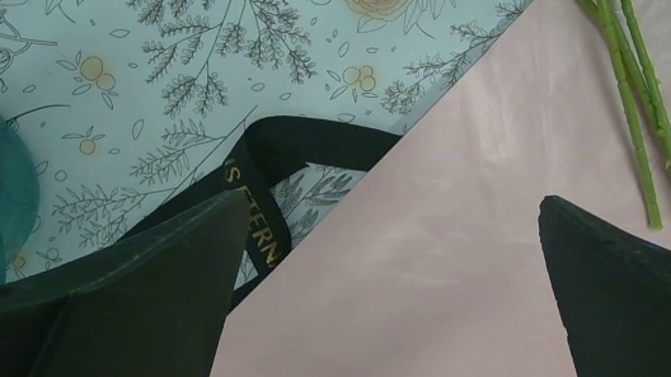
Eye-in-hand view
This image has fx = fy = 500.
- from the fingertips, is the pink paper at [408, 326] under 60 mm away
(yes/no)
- no
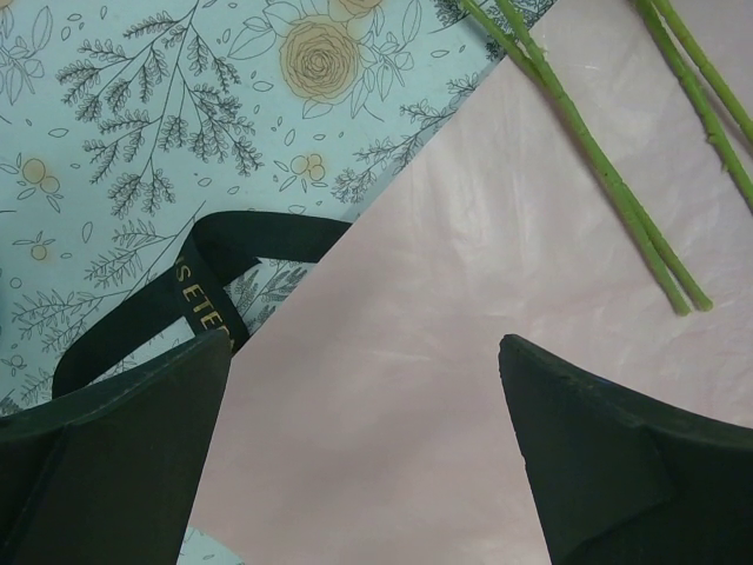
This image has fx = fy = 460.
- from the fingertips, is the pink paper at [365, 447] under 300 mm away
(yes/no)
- yes
